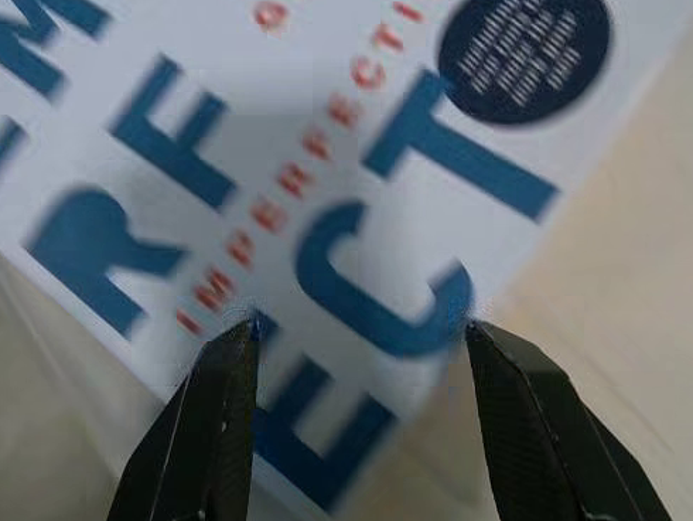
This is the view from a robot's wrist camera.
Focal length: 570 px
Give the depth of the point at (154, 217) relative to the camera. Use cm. Approximately 13.2 centimeters
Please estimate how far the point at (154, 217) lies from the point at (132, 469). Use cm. Approximately 7.2 centimeters
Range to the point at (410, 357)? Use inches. Approximately 4.7 inches
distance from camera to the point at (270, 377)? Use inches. Approximately 4.8 inches
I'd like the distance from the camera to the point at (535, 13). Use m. Approximately 0.123 meters
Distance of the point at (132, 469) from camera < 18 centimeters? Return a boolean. True
